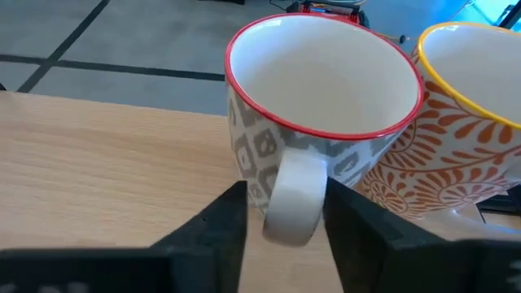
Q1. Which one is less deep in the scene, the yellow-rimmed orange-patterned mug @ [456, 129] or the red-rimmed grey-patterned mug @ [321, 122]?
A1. The yellow-rimmed orange-patterned mug

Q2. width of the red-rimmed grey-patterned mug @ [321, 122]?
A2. 7.8 centimetres

